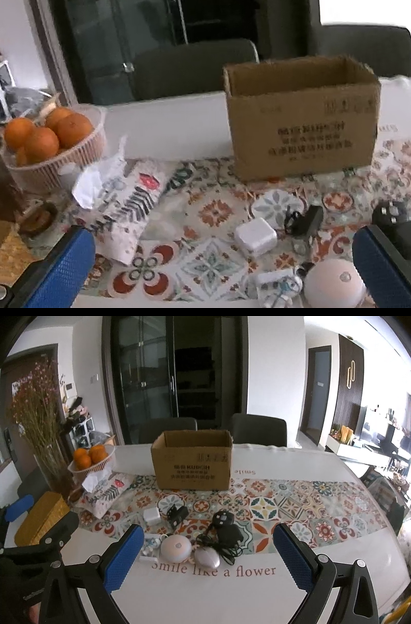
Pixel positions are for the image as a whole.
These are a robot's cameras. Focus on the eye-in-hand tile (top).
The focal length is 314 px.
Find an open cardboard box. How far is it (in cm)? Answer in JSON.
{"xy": [301, 119], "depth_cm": 44.3}
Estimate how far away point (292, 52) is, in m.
1.821
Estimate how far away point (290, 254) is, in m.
0.382
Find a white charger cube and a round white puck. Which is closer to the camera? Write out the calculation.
White charger cube: at (255, 239), depth ≈ 37.7 cm
Round white puck: at (334, 286), depth ≈ 29.8 cm
Comparison: 29.8 < 37.7
Closer: round white puck
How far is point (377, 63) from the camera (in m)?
0.931
